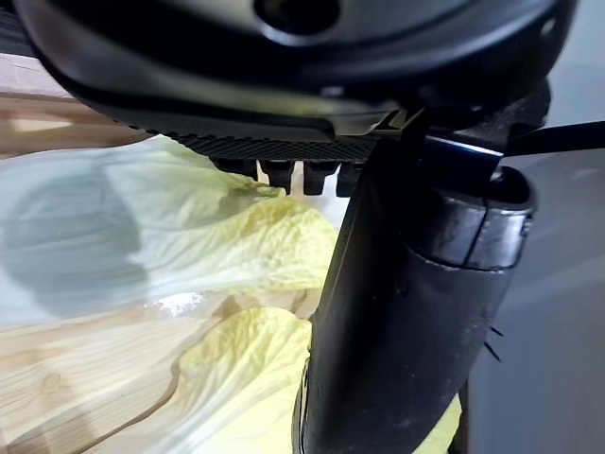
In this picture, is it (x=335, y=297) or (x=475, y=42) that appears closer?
(x=475, y=42)

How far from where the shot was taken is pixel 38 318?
12.2 centimetres

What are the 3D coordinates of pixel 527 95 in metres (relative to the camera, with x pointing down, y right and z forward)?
(-0.025, 0.035, 0.047)

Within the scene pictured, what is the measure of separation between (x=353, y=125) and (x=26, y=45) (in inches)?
5.22

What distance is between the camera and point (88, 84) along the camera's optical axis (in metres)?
0.045

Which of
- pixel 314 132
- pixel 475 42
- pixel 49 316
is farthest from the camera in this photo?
pixel 49 316

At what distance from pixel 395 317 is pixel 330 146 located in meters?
0.048

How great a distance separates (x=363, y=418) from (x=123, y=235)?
0.130 metres

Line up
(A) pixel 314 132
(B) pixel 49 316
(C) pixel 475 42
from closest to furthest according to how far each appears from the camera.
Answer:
(C) pixel 475 42 → (A) pixel 314 132 → (B) pixel 49 316

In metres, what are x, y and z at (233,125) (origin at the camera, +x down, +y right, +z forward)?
(-0.023, -0.016, 0.056)

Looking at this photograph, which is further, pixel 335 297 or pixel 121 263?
pixel 121 263

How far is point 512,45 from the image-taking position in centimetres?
3.9

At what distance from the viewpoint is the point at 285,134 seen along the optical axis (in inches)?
2.39

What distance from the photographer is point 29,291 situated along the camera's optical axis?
4.56 inches

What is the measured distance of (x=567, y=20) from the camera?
38 millimetres

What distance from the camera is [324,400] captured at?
69 mm

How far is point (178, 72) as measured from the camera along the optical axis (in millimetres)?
43

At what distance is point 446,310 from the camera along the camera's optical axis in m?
0.047

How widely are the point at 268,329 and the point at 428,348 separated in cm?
19.0

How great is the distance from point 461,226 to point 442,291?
1.1cm

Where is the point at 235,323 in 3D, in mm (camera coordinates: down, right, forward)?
(64, -62, 222)

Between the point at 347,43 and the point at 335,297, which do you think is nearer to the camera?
the point at 347,43
